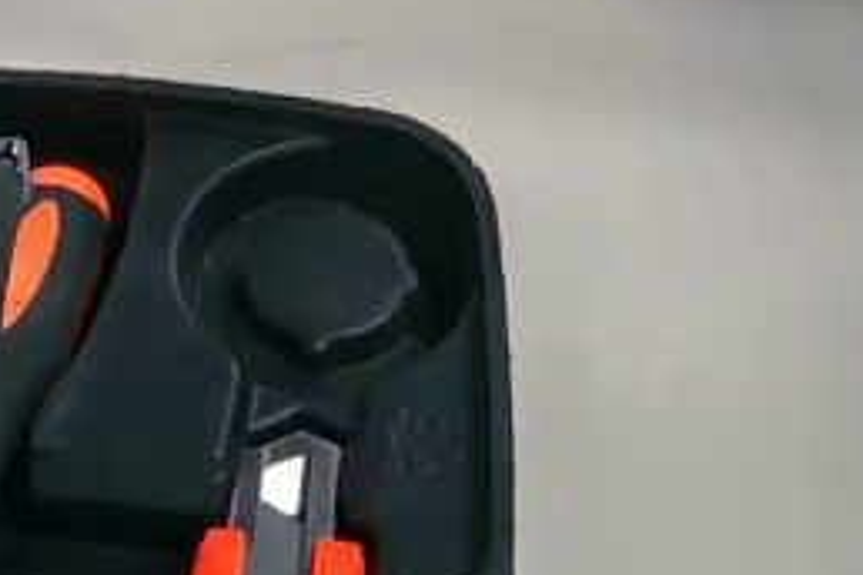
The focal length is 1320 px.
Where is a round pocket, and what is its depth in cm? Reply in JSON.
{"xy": [316, 285], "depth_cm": 25.2}
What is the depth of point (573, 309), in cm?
27.0
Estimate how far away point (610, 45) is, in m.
0.324
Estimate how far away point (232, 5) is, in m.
0.330
